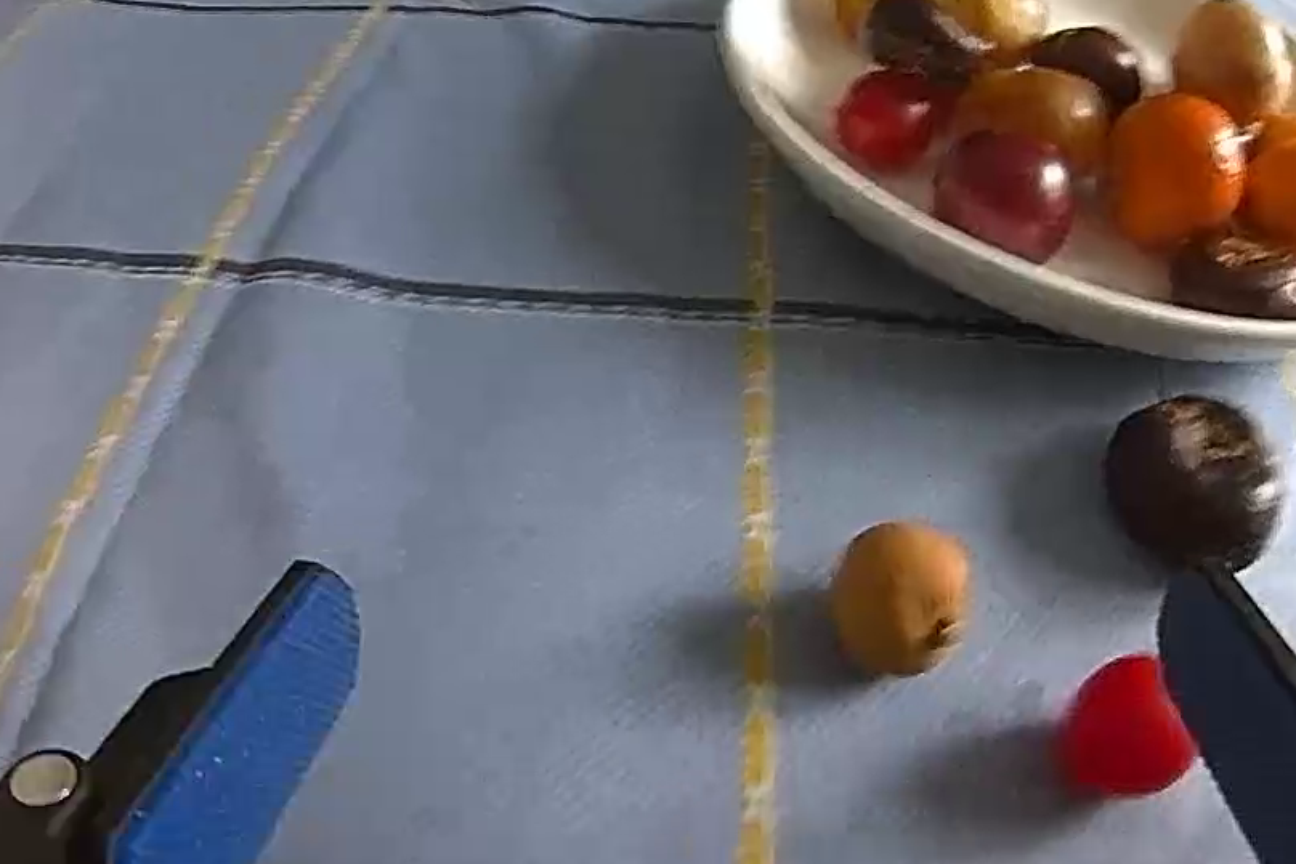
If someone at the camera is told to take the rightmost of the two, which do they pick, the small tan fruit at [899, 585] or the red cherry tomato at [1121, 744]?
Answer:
the red cherry tomato
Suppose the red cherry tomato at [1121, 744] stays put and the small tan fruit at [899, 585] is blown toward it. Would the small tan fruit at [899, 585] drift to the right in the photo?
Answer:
yes
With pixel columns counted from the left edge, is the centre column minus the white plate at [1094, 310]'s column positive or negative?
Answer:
negative
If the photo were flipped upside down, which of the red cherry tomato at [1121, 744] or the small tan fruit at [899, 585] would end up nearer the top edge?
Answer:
the red cherry tomato
